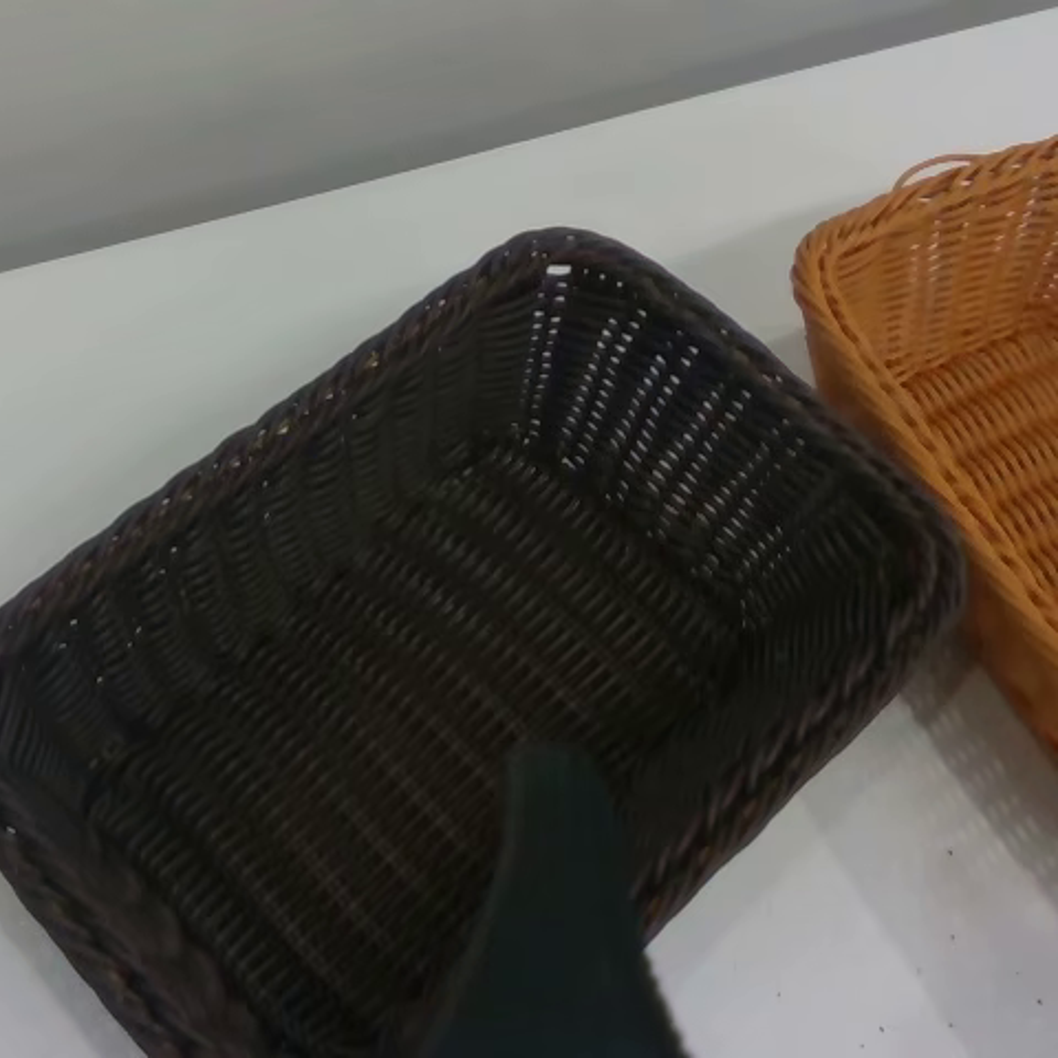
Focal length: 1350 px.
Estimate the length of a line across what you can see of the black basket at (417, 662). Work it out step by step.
Actual size ≈ 30.0 cm
Edge pixels: (70, 958), (816, 406)
Apparent size = √((816 - 70)² + (958 - 406)²) = 928 px
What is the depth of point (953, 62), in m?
0.730
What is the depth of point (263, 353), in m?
0.609
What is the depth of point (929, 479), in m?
0.479
